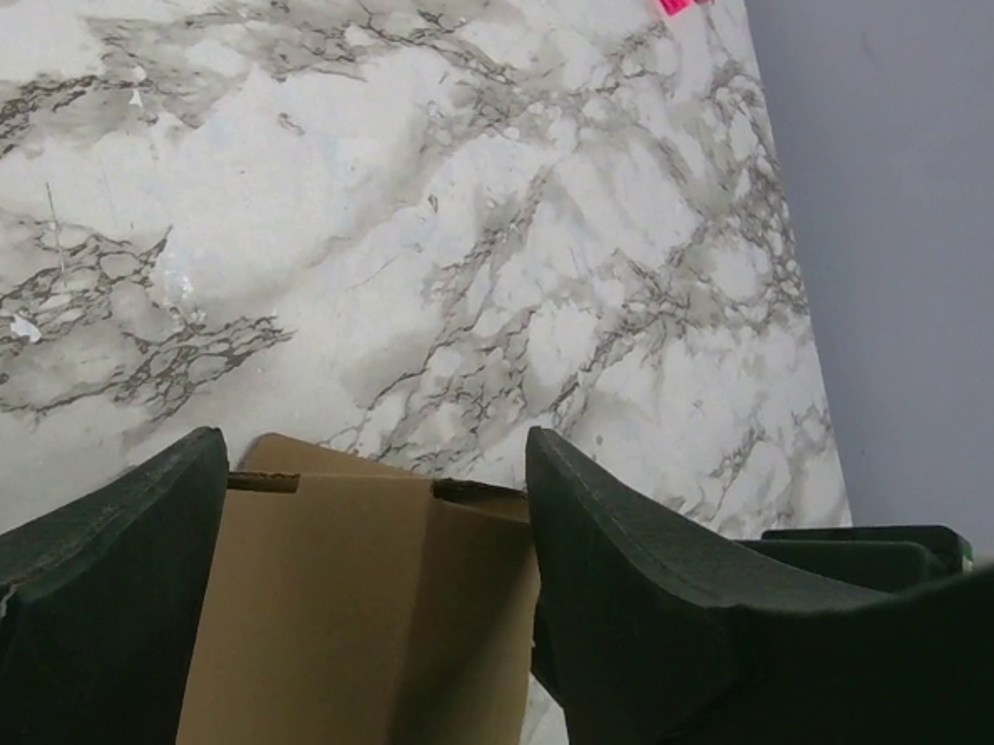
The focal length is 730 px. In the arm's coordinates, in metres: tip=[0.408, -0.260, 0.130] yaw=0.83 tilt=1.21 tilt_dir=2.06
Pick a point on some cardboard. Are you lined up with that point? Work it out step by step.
Cardboard: at (374, 578)
Spot straight below the gripper: (145, 465)
Gap right in the picture ≈ -0.006 m, after correcting for the viewing angle (in raw pixels, the point is right of the landing spot)
Gap up in the picture ≈ -0.026 m
Picture right, in the arm's axes = (cos(yaw), sin(yaw)) = (cos(0.83), sin(0.83)) = (0.675, 0.738)
Picture up, in the arm's axes = (-sin(yaw), cos(yaw)) = (-0.738, 0.675)
Move = gap right * picture right + gap up * picture up = -0.006 * (0.675, 0.738) + (-0.026) * (-0.738, 0.675) = (0.015, -0.022) m
New position = tip + move = (0.408, -0.260) + (0.015, -0.022) = (0.423, -0.282) m
Length of the move = sqrt(0.015^2 + (-0.022)^2) = 0.027 m
Lined up (within 0.02 m)? 0.027 >= 0.02, so no
